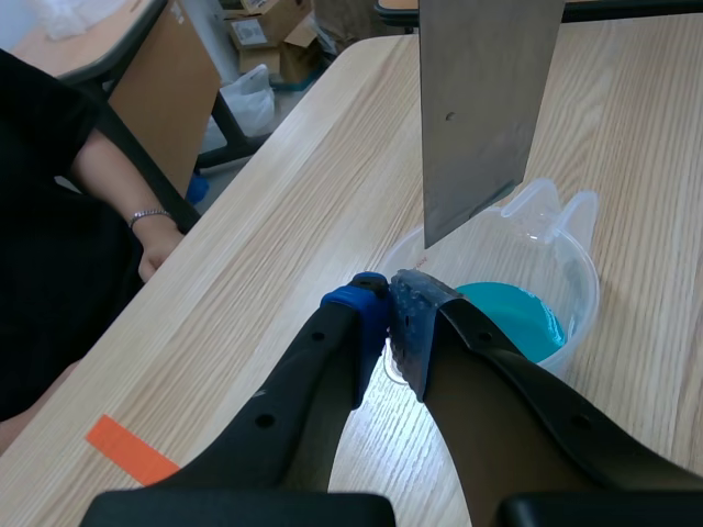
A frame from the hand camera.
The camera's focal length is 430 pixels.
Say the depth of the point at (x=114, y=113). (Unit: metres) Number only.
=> 0.950
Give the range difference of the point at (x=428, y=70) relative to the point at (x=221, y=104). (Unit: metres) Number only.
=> -1.486
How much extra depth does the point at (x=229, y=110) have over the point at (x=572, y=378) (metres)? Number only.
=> 1.389
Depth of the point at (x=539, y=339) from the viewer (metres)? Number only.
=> 0.228
